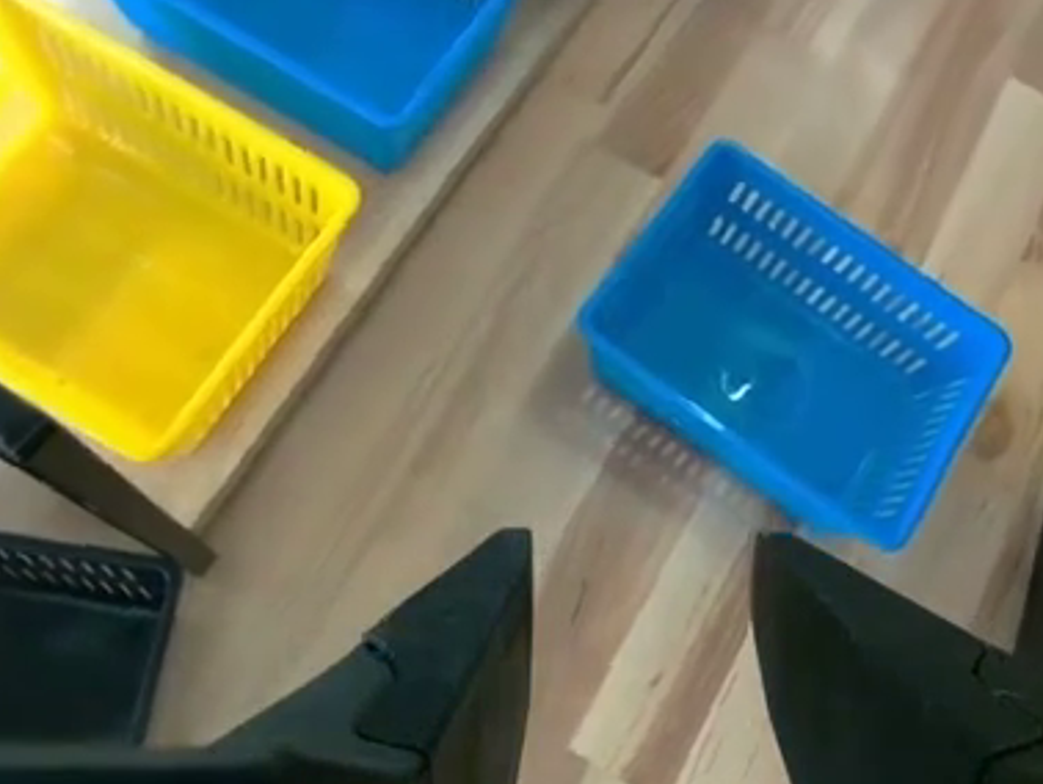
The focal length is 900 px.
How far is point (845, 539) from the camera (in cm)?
40.1
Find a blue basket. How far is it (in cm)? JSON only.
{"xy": [776, 338], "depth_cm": 42.6}
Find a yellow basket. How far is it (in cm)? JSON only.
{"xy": [28, 191], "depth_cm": 34.8}
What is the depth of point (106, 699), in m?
0.34
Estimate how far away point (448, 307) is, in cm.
40.5
